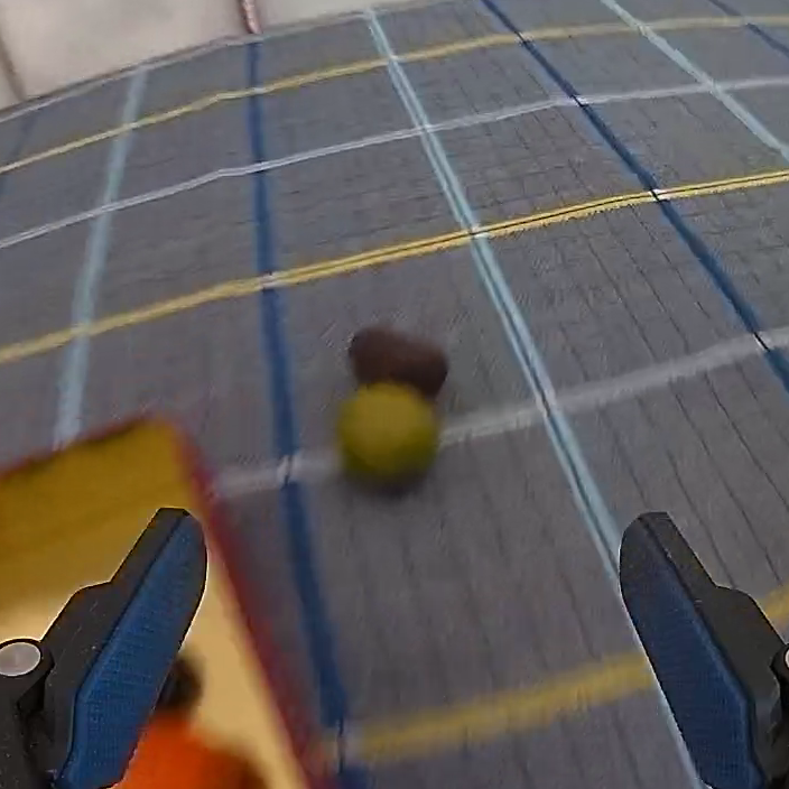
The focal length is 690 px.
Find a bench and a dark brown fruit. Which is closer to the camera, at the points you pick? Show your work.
Bench: at (632, 160), depth ≈ 37.4 cm
Dark brown fruit: at (399, 359), depth ≈ 25.6 cm
Comparison: 25.6 < 37.4
Closer: dark brown fruit
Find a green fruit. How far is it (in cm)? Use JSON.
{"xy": [388, 432], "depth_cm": 23.4}
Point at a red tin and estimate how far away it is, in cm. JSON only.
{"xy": [195, 754], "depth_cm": 16.6}
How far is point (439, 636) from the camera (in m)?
0.213
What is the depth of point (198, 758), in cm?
16.5
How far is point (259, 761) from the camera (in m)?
0.188
